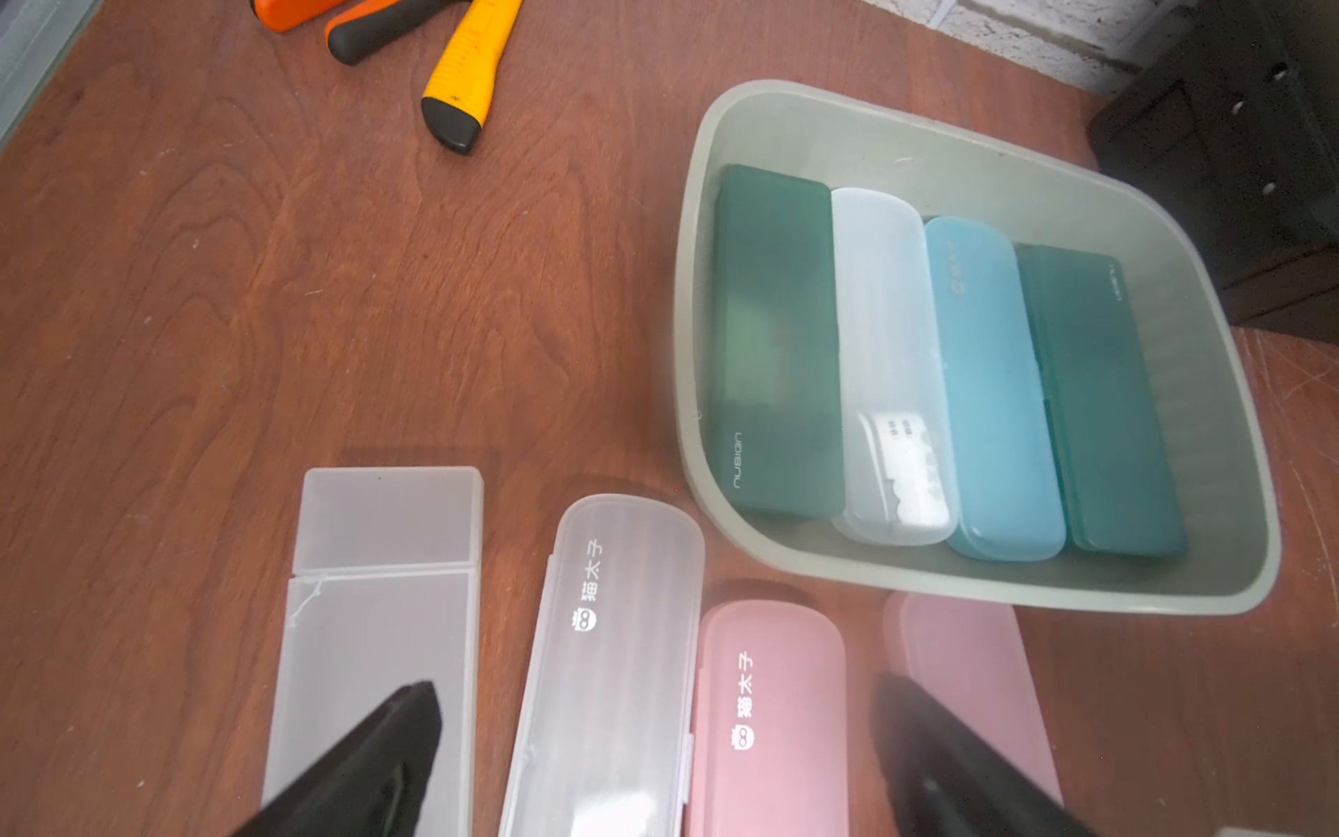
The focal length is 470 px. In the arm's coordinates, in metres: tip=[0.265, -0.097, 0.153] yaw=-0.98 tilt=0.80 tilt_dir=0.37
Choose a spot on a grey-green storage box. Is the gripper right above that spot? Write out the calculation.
Grey-green storage box: pixel (942, 588)
Spot straight below the gripper: (599, 634)
Error right in the image ≈ 0.144 m
Error up in the image ≈ 0.019 m
Image right, in the arm's axes = (cos(yaw), sin(yaw)) = (cos(-0.98), sin(-0.98)) = (0.557, -0.830)
Image up, in the arm's axes = (-sin(yaw), cos(yaw)) = (0.830, 0.557)
Move = error right × image right + error up × image up = 0.144 × (0.557, -0.830) + 0.019 × (0.830, 0.557) = (0.096, -0.109) m
New position = tip + move = (0.265, -0.097) + (0.096, -0.109) = (0.361, -0.206) m
Distance to move = √(0.096² + (-0.109)²) = 0.145 m
Lined up (within 0.02 m)? 0.145 ≥ 0.02, so no
